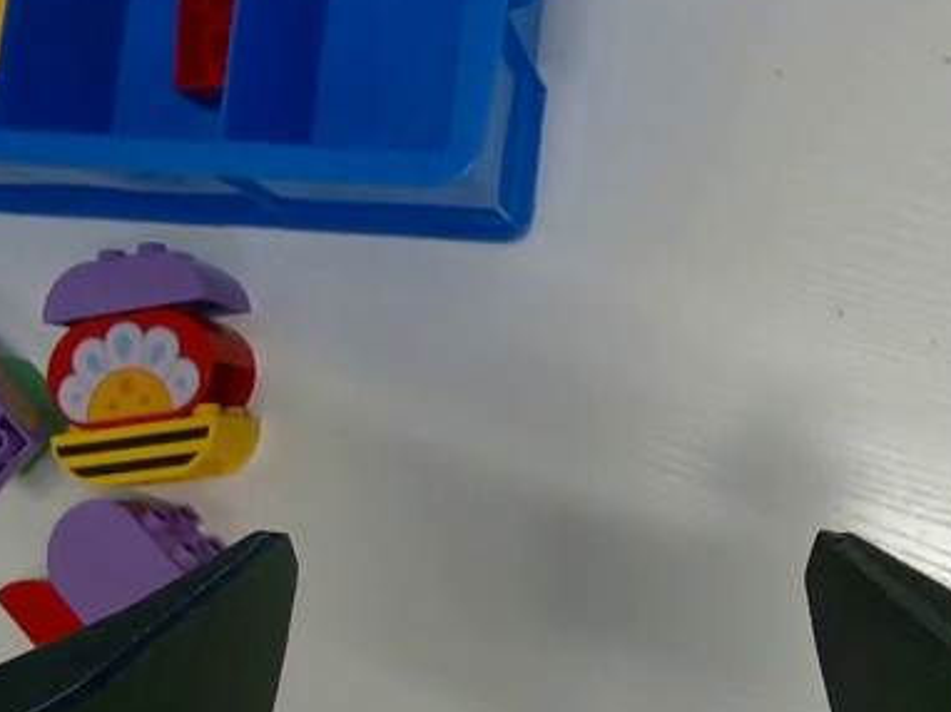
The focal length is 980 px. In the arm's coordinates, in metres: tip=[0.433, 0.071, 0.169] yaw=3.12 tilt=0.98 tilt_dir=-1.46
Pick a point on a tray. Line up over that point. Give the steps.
Tray: at (529, 105)
Spot straight below the gripper: (661, 541)
Offset right in the image ≈ -0.038 m
Offset up in the image ≈ 0.142 m
Image right, in the arm's axes = (cos(yaw), sin(yaw)) = (cos(3.12), sin(3.12)) = (-1.000, 0.022)
Image up, in the arm's axes = (-sin(yaw), cos(yaw)) = (-0.022, -1.000)
Move = offset right * image right + offset up * image up = -0.038 * (-1.000, 0.022) + 0.142 * (-0.022, -1.000) = (0.035, -0.143) m
Goal = tip + move = (0.433, 0.071) + (0.035, -0.143) = (0.468, -0.072) m
Length of the move = sqrt(0.035^2 + (-0.143)^2) = 0.147 m
Already lined up (within 0.02 m)? 0.147 >= 0.02, so no
